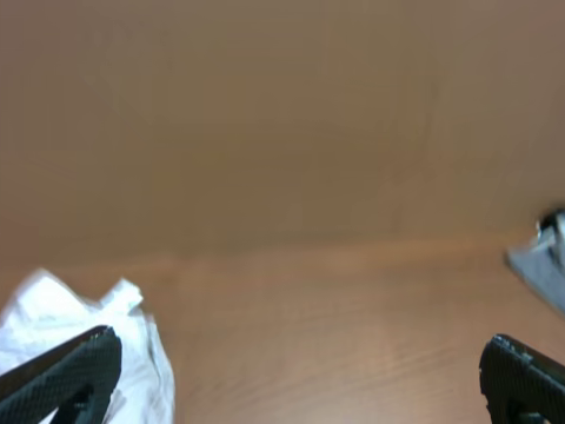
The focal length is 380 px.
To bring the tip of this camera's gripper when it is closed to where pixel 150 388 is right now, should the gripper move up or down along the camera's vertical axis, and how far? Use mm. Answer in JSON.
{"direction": "down", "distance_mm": 175}

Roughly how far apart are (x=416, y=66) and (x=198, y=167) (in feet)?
1.18

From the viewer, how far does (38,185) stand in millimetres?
574

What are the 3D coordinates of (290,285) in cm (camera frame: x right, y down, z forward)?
(1.4, 12.7, 66.3)

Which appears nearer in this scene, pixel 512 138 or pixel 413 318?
pixel 413 318

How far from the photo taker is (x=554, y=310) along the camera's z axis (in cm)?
63.3

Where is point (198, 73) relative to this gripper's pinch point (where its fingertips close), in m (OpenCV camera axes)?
(-0.115, -0.216, 0.416)

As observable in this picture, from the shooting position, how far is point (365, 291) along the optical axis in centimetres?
65.6

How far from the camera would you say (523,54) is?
568 mm

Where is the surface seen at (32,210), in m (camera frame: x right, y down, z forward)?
(-0.379, -0.003, 0.598)

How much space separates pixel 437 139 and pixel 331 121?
19.9 centimetres

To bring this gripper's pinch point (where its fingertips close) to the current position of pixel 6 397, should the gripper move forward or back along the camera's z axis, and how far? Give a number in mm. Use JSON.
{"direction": "back", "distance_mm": 32}

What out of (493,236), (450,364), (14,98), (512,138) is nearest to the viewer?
(14,98)

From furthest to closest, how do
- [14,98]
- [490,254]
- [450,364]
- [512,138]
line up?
[490,254]
[512,138]
[450,364]
[14,98]

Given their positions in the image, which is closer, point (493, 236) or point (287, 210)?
point (287, 210)

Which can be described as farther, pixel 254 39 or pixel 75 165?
pixel 75 165

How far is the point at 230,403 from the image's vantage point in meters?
0.49

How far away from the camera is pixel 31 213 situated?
602mm

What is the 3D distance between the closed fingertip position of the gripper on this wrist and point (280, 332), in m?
0.51

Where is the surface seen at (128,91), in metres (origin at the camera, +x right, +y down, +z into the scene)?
(-0.200, -0.158, 0.511)

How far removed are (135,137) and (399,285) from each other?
1.614 ft

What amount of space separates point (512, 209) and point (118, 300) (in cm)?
77.6

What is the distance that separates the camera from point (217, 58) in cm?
50.2

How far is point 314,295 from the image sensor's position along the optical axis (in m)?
0.65

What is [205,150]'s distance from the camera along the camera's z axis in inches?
22.90

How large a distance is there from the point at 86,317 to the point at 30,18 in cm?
36.3

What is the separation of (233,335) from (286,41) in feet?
1.38
